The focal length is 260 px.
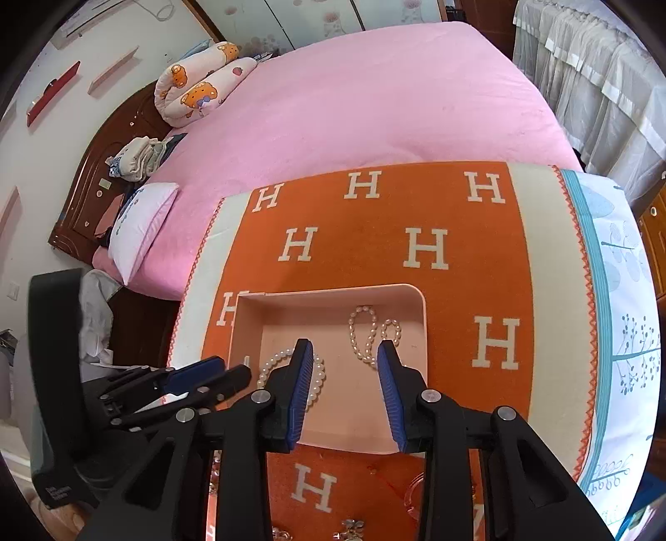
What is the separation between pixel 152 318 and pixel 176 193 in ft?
2.582

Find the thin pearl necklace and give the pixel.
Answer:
(362, 333)

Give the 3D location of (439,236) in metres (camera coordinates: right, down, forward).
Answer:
(0.098, -0.051, 0.247)

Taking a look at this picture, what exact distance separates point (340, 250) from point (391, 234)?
59 millimetres

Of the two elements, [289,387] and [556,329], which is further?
[556,329]

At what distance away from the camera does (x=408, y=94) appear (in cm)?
55.8

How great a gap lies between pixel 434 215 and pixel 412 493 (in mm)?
277

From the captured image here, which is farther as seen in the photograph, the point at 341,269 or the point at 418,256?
the point at 341,269

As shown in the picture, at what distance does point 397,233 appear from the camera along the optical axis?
0.264 m

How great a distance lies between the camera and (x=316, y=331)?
0.251m

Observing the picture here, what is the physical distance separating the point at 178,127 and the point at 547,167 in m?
2.002

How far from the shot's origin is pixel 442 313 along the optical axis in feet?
0.722

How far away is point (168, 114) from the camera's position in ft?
3.694

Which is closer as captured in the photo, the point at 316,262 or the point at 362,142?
the point at 316,262

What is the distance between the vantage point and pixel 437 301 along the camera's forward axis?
0.226 metres

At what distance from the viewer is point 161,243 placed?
0.697 m

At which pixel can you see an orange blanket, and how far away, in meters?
[458,217], 0.247 meters

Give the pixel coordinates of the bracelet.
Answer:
[277,359]

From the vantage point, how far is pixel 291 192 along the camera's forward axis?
346mm

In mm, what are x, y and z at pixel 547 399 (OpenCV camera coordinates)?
(180, 99, 156)
